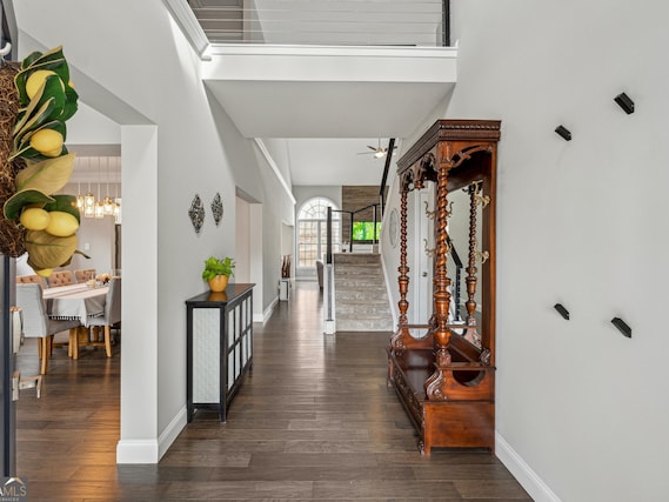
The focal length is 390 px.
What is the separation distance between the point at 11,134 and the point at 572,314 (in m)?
2.16

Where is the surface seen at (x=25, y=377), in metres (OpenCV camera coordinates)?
(-2.74, 1.12, 3.42)

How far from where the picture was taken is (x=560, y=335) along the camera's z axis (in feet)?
6.48

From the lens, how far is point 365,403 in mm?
3428

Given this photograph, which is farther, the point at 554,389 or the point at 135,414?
the point at 135,414

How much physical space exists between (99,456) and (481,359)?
8.75ft

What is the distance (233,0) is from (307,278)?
33.0 feet

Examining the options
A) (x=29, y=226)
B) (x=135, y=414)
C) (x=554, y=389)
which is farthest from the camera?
(x=135, y=414)

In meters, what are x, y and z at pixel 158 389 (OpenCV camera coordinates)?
(-1.16, 0.91, 2.56)

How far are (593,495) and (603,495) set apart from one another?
73 millimetres

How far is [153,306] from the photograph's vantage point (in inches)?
98.8

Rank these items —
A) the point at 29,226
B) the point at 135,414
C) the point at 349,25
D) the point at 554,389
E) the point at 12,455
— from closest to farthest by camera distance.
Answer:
the point at 29,226, the point at 12,455, the point at 554,389, the point at 135,414, the point at 349,25

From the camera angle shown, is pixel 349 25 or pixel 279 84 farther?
pixel 349 25

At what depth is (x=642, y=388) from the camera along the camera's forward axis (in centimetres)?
148

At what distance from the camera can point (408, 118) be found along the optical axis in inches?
177

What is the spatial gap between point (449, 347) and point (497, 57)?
2.30 metres

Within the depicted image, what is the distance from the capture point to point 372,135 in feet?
16.9

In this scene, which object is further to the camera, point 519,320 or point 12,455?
point 519,320

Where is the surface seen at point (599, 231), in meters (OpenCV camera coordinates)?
(1.13, -0.09, 1.69)

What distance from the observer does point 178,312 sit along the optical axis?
2902 millimetres

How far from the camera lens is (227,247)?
14.0ft

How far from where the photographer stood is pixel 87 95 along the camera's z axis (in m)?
2.06

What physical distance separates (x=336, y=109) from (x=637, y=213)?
3.21 meters
